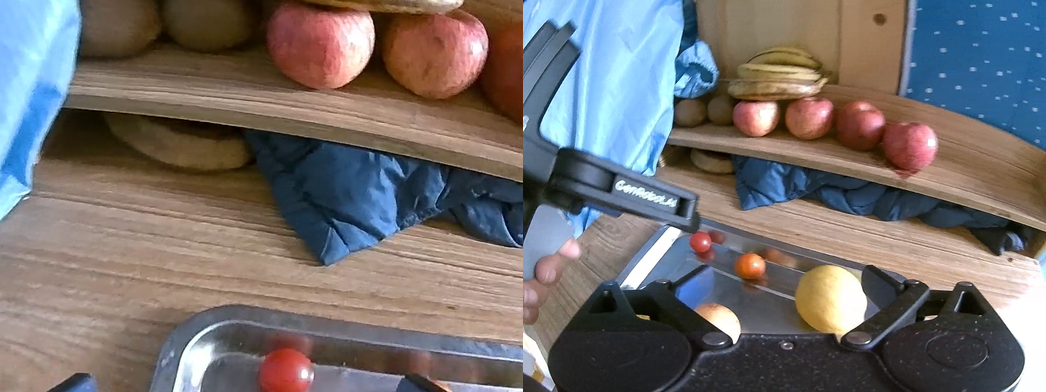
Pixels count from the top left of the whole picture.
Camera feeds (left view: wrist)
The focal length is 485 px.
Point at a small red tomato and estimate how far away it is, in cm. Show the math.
Pixel: (284, 376)
Endpoints: (259, 367), (310, 386)
Size in pixels = √((310 − 259)² + (386 − 367)²) = 54 px
Physical size ≈ 2.6 cm
Depth = focal length × physical size / size in pixels = 485 × 2.6 / 54 = 23.4 cm
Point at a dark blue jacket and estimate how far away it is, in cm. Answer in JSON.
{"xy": [374, 199], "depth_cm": 27.8}
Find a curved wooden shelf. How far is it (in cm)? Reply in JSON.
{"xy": [374, 123], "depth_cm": 26.4}
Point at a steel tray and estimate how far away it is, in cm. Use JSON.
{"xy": [178, 365], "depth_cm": 22.4}
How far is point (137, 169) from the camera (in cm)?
32.2
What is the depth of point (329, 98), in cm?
27.4
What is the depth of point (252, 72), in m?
0.29
